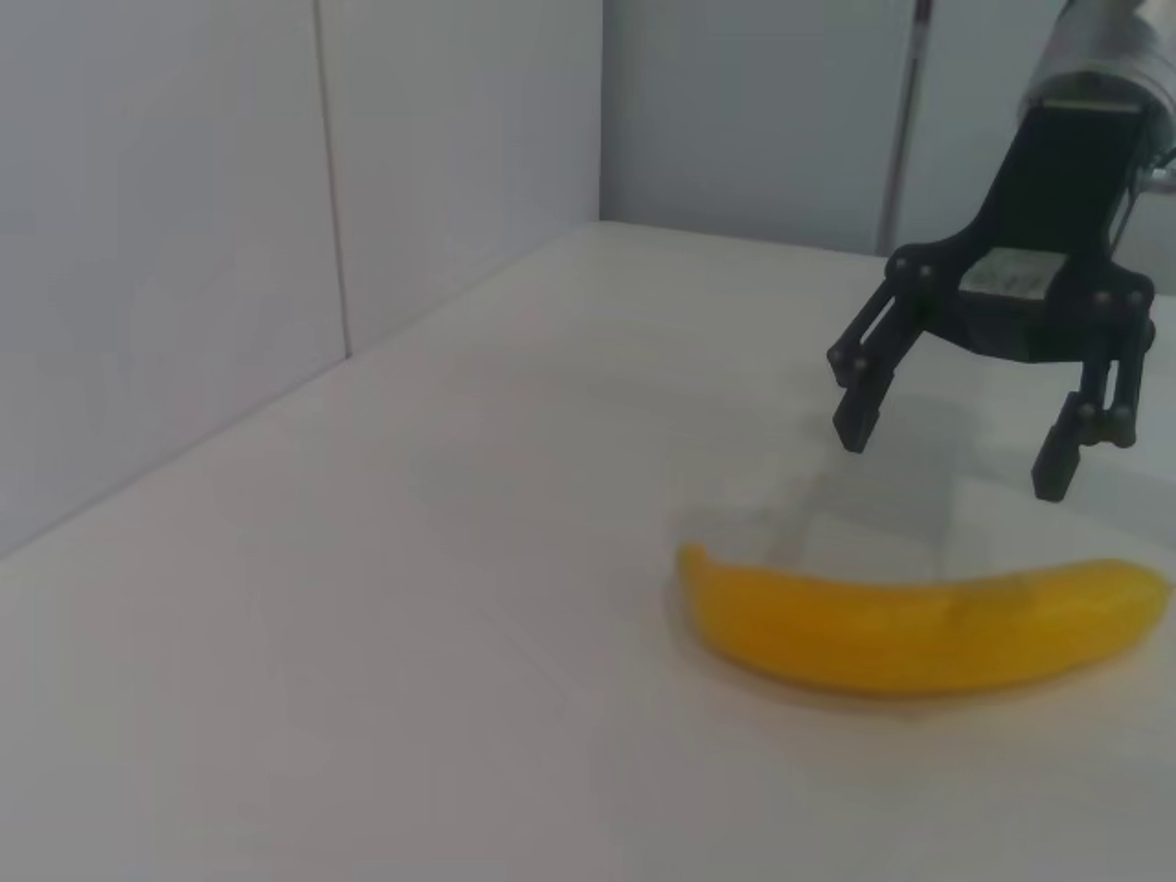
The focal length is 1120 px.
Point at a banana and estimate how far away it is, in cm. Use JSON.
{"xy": [917, 631], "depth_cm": 38.1}
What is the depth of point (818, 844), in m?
0.33
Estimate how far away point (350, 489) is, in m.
0.52
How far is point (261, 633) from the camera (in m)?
0.42
